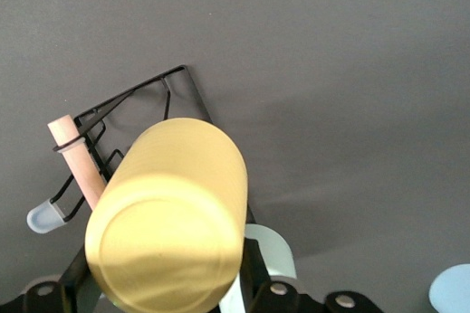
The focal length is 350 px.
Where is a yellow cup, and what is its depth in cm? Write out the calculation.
Pixel: (167, 226)
Edges: (109, 183), (241, 260)
Span in the image = √((241 - 109)² + (260 - 183)²) = 153 px
True span ≈ 5.7 cm
Depth = focal length · true span / span in the image = 350 · 5.7 / 153 = 13.0 cm
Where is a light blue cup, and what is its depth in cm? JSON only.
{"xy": [454, 304], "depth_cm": 38.8}
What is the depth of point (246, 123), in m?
0.373
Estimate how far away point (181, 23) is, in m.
0.347
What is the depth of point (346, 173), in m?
0.384
